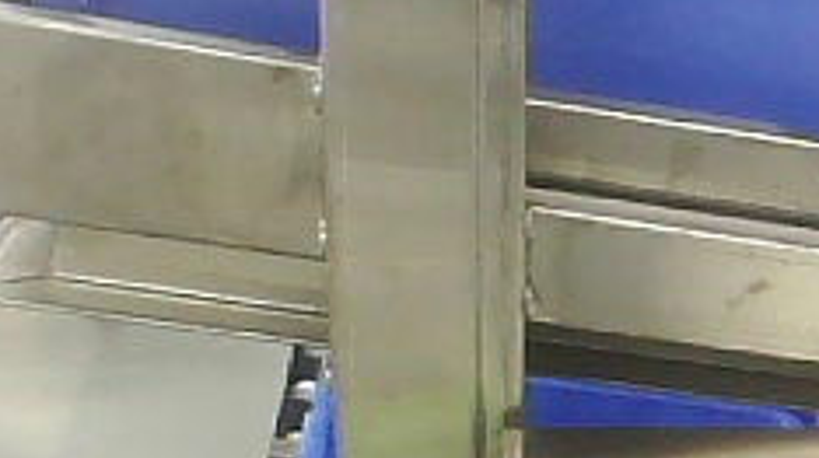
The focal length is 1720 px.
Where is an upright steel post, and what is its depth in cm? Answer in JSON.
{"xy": [421, 204], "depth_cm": 54.9}
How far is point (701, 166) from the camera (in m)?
0.601
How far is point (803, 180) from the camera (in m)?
0.606
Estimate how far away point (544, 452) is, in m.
0.543
